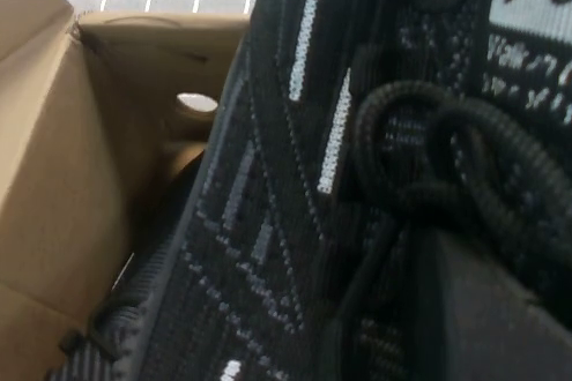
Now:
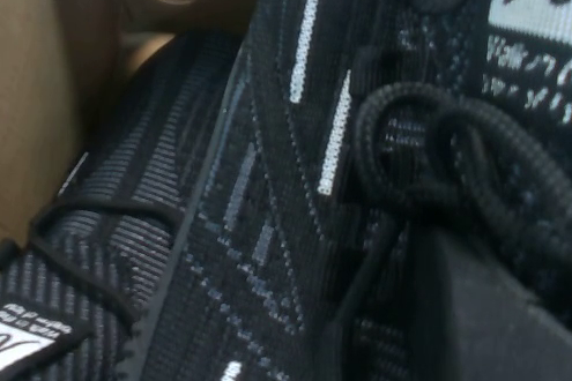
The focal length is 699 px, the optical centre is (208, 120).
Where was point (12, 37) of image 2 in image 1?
[72, 169]
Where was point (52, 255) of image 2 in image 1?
[104, 346]
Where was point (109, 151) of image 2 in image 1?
[148, 255]
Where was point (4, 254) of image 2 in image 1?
[70, 342]
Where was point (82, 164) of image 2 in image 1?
[129, 264]
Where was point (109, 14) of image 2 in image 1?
[151, 130]
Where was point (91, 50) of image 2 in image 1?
[137, 162]
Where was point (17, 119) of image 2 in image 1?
[79, 230]
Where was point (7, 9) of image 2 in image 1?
[68, 149]
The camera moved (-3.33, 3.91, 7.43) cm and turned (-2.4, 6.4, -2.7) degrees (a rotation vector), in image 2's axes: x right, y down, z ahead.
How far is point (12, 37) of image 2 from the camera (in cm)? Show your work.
Match in image 1: (72, 169)
Lens distortion: small
Without the rotation = (72, 169) rotated by (2.4, -6.4, 2.7) degrees = (-12, 132)
Disparity in y = 132 - 37 = 95 px
Pixels from centre = 132 - 120 = 12 px
Depth = (focal length * move down - pixels from centre * move ahead) / disparity = (699 * 3.91 - 12 * 7.43) / 95 = (2733.09 - 89.16) / 95 = 2643.93 / 95 = 27.8 cm
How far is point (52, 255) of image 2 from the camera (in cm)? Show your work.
Match in image 1: (104, 346)
Lens distortion: small
Without the rotation = (104, 346) rotated by (2.4, -6.4, 2.7) degrees = (14, 312)
Disparity in y = 312 - 255 = 57 px
Pixels from centre = 312 - 120 = 192 px
Depth = (focal length * move down - pixels from centre * move ahead) / disparity = (699 * 3.91 - 192 * 7.43) / 57 = (2733.09 - 1426.56) / 57 = 1306.53 / 57 = 22.9 cm
